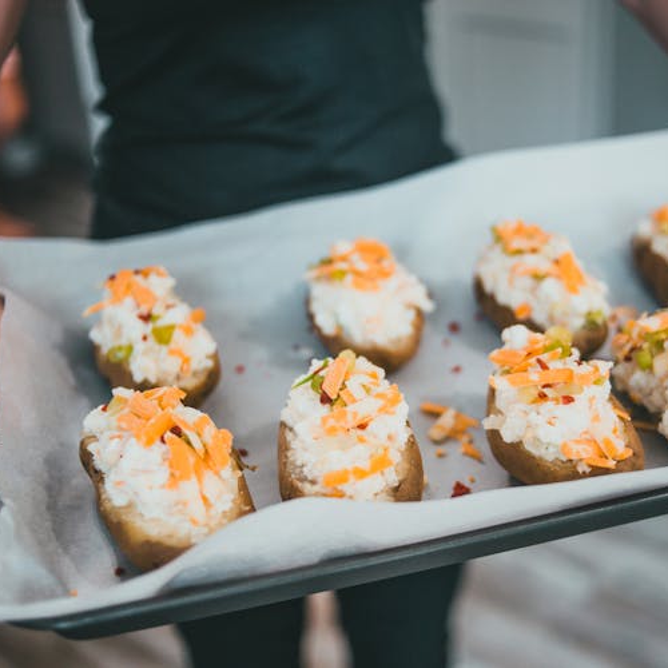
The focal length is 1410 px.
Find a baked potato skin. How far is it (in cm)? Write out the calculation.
Pixel: (139, 527)
Endpoints: (98, 512), (253, 511)
Apparent size = √((253 - 98)² + (512 - 511)²) = 155 px
Real size ≈ 6.9 cm
Distance = focal length × real size / apparent size = 1410 × 6.9 / 155 = 62.8 cm
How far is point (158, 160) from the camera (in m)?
0.84
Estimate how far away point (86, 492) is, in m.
0.67
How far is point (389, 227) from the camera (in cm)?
86.7
